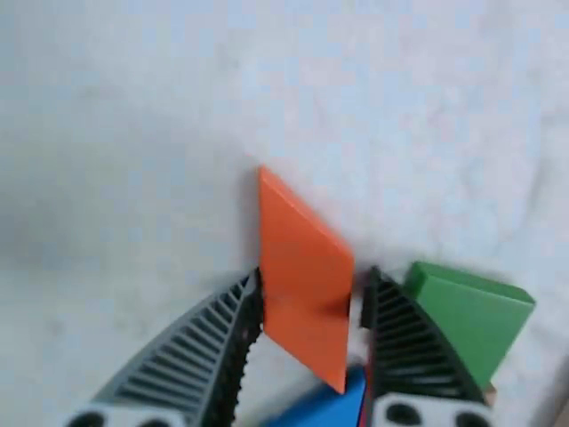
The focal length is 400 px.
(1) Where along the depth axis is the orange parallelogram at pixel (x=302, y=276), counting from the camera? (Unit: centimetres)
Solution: 11.0 cm
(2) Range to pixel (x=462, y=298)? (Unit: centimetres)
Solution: 11.1 cm
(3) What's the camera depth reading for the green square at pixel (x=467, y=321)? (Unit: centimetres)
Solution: 11.4 cm
